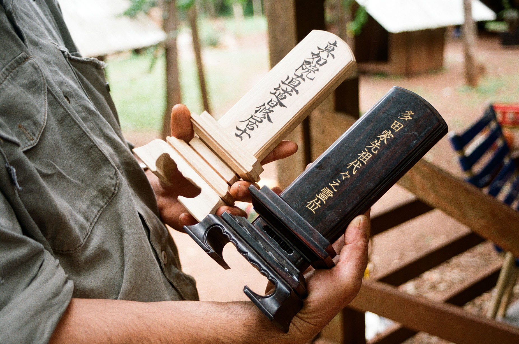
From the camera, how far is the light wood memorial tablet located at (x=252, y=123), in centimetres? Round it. 53 cm
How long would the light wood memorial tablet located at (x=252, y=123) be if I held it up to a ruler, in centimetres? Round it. 22 cm
